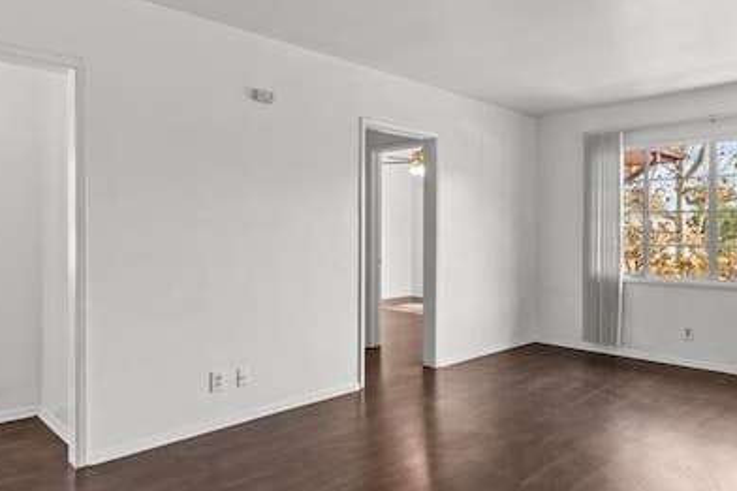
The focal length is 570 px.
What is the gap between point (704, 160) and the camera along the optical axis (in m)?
5.07

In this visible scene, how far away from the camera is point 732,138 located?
4.83 m

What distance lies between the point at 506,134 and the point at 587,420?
3.33m

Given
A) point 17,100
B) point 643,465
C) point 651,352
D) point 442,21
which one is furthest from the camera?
point 651,352

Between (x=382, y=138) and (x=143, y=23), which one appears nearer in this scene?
(x=143, y=23)

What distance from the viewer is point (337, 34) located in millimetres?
3933

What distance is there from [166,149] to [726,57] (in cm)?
406

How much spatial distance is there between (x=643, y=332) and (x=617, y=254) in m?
0.82

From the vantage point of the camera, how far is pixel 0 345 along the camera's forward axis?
14.2ft

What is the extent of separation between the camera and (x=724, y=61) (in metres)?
4.08

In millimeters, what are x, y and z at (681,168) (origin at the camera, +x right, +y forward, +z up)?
(3101, 5243, 763)

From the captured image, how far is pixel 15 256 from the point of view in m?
4.40

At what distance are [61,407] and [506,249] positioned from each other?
4212mm

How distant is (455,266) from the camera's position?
5.57 meters

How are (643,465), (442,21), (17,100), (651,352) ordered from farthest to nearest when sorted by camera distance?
1. (651,352)
2. (17,100)
3. (442,21)
4. (643,465)

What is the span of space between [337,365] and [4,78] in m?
3.16

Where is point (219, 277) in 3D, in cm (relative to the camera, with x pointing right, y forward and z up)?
(-96, 388, -21)

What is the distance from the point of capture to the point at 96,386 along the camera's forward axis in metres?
3.41

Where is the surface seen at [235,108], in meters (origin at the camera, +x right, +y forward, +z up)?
(-0.87, 3.93, 0.93)

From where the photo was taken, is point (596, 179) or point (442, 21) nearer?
point (442, 21)

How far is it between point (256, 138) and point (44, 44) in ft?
4.23

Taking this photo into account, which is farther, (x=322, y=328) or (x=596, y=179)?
(x=596, y=179)

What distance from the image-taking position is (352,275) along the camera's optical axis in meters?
4.66
